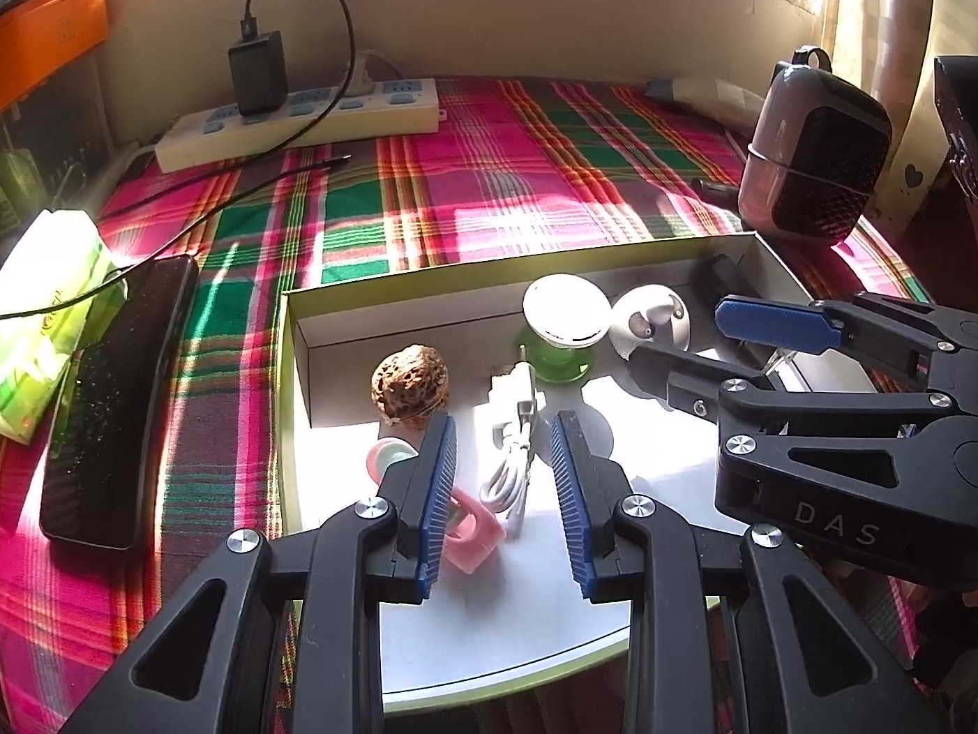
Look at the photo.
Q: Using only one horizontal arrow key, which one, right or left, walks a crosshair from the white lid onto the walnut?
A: Left.
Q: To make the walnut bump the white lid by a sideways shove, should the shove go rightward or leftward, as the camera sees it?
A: Rightward.
